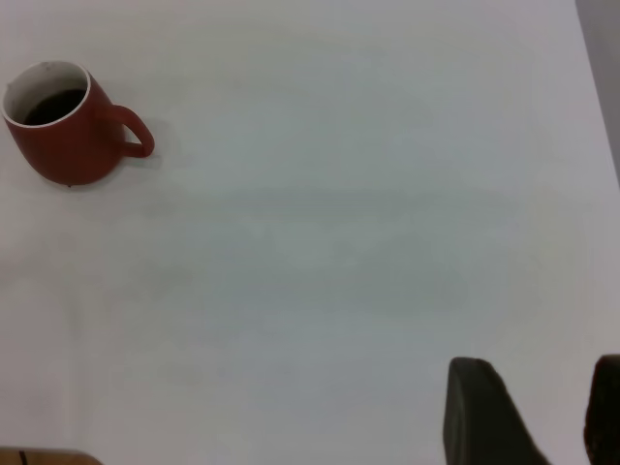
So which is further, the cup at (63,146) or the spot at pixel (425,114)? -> The spot at pixel (425,114).
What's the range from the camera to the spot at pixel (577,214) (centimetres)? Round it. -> 54 cm.
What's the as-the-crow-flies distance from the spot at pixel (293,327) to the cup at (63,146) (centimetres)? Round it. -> 25 cm.
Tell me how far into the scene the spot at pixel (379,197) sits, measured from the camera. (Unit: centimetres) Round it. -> 55 cm.
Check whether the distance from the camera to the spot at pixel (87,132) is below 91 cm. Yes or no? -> Yes.
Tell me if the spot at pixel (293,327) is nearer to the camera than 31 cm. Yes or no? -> No.
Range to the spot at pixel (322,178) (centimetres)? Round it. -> 57 cm.
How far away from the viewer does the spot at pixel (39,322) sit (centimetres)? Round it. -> 50 cm.
